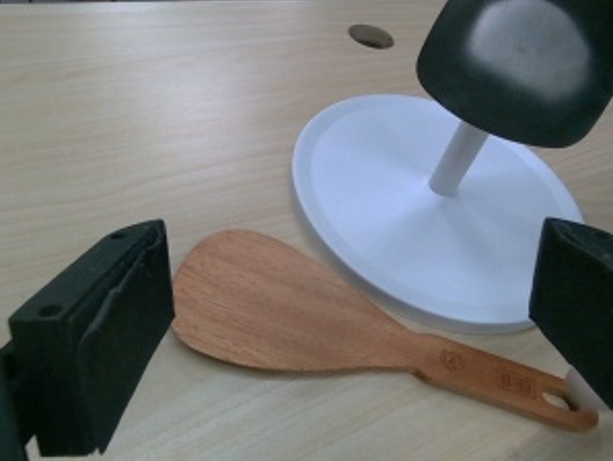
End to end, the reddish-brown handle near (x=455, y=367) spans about 0.094 metres.
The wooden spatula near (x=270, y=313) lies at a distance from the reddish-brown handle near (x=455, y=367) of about 0.094 metres.
